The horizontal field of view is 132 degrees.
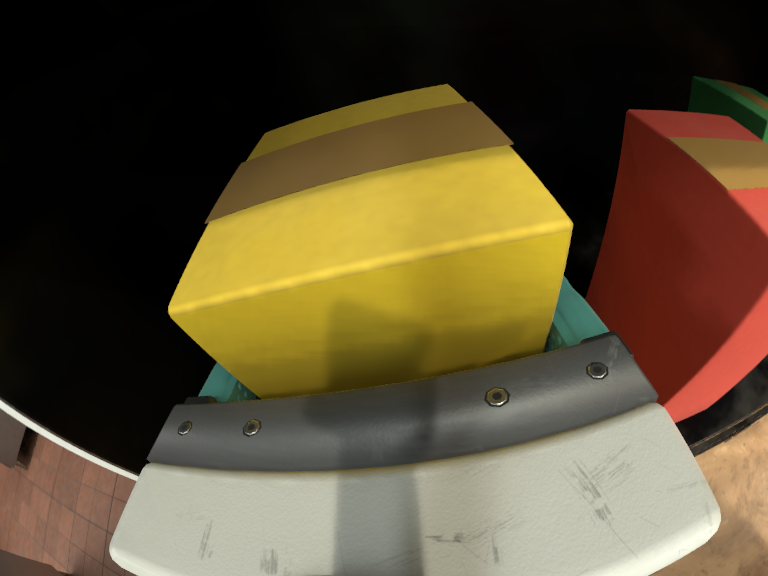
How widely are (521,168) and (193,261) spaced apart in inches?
3.58

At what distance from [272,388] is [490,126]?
110 mm

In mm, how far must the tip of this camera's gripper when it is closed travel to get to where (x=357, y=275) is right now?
87

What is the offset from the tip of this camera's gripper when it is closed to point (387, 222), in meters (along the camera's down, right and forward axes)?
(-0.011, -0.003, -0.081)

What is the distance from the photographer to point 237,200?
101 millimetres

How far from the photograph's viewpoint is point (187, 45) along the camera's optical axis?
21.0 centimetres

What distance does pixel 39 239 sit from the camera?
97mm

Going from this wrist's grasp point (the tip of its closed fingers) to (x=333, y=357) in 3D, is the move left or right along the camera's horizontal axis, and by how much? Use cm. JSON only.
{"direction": "left", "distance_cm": 1.7}

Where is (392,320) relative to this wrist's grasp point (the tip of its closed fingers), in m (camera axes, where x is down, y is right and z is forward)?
(0.011, -0.002, -0.075)

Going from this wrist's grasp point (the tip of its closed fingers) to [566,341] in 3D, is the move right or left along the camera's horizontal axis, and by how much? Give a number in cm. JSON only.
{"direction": "right", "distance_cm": 4.5}

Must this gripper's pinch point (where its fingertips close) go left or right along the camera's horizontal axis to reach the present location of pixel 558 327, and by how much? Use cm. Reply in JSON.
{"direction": "right", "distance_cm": 4.5}

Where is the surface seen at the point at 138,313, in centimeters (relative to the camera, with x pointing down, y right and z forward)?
(1.5, -14.6, 16.1)

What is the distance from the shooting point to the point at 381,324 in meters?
0.078

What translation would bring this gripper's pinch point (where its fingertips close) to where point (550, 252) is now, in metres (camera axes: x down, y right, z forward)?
(-0.004, 0.031, -0.089)

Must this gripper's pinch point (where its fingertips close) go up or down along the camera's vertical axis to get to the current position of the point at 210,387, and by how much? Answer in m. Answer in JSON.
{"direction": "down", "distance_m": 0.037}

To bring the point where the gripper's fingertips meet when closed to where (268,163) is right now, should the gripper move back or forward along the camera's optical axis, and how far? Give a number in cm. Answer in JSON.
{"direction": "back", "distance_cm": 3.6}

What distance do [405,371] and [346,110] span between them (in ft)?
0.390

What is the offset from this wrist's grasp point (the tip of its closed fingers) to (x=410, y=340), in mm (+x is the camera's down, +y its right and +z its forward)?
(17, 3, -69)

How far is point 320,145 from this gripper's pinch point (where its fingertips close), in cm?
6.8

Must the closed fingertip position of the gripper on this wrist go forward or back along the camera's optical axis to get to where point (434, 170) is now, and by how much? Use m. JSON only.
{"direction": "back", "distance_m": 0.070}
